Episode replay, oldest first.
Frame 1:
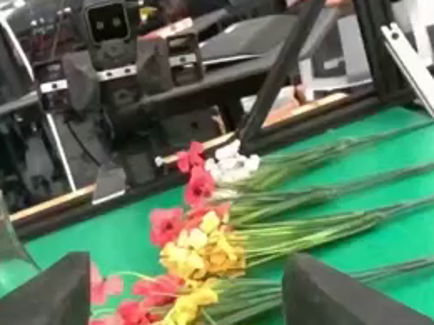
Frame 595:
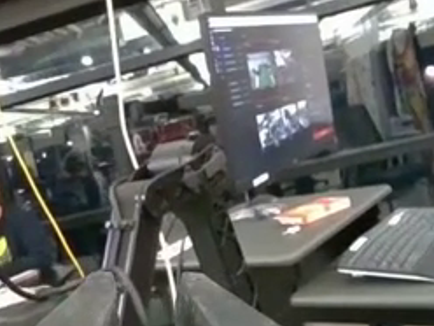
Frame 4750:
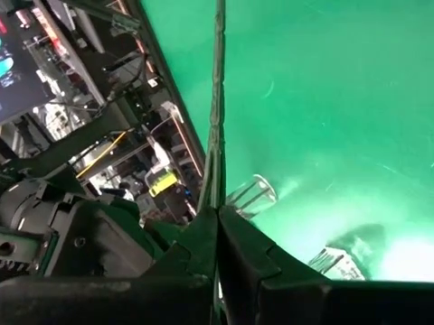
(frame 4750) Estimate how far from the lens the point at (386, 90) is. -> 0.210 metres
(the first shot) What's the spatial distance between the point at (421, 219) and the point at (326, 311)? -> 0.431 metres
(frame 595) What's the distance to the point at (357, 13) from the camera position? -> 3.712 metres
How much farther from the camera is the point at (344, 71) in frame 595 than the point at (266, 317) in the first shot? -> 3.332 metres
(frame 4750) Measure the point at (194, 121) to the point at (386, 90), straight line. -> 0.469 metres
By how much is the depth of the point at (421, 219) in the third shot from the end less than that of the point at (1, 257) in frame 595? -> 2.153 metres
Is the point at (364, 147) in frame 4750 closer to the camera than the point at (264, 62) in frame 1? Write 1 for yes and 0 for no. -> 1
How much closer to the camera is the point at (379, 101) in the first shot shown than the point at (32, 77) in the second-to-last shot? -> 2.720 metres
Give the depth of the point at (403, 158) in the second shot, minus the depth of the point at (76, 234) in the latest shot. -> 3.580 metres
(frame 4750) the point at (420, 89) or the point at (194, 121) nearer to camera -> the point at (420, 89)
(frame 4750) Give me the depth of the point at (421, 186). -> 0.229 metres
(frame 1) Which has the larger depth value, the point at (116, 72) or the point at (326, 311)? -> the point at (116, 72)
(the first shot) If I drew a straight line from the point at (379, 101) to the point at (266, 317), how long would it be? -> 0.468 metres
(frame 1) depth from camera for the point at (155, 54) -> 0.583 metres
